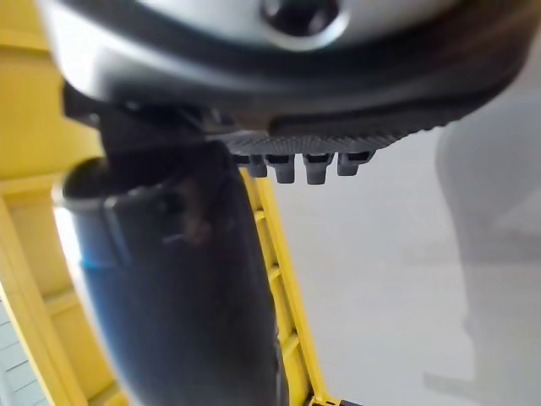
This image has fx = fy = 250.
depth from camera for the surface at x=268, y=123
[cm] Its depth is about 6.1 centimetres.
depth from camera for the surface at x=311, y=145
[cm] Its depth is about 7.9 centimetres.
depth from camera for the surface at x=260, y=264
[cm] Its depth is about 7.7 centimetres.
